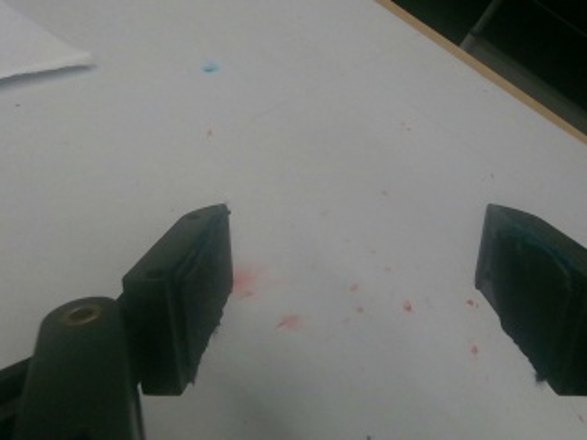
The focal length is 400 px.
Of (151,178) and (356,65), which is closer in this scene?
(151,178)

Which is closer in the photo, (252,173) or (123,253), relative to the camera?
(123,253)

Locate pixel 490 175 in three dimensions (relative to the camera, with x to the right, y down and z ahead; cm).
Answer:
(14.4, -3.3, 28.0)

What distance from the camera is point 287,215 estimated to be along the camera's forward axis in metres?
0.19

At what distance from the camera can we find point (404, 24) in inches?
16.23

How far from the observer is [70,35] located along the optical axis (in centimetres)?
22.4

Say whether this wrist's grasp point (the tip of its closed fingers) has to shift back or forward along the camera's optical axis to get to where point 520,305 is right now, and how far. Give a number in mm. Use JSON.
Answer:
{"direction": "back", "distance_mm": 31}

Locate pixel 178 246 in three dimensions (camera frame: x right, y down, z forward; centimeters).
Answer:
(-2.2, 0.5, 7.8)

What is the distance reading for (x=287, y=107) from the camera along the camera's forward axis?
0.815 ft

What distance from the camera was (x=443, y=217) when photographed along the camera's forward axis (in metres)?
0.23

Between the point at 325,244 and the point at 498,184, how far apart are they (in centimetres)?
16.2

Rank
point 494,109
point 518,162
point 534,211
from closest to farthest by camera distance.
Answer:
point 534,211
point 518,162
point 494,109

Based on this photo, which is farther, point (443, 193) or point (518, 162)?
point (518, 162)

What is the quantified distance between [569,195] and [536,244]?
285 millimetres

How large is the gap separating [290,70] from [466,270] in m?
0.18

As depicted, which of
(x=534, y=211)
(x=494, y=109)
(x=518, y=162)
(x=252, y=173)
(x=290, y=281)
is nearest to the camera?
(x=290, y=281)

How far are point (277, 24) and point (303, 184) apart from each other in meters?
0.17

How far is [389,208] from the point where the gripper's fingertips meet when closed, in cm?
11.6

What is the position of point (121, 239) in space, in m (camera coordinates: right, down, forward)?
(-0.065, 0.007, 0.158)

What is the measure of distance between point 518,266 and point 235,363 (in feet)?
0.33

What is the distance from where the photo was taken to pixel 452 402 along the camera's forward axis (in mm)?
158

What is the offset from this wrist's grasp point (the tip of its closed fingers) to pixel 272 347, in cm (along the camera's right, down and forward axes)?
(-2.5, 4.1, 3.8)

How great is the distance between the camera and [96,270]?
147 mm

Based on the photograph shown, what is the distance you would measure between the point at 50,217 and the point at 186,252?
105mm

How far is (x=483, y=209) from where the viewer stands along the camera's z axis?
0.820 feet

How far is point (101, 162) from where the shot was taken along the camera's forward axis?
17.8 cm

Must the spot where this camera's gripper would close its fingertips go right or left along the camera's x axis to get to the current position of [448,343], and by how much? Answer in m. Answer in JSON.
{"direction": "right", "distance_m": 0.053}
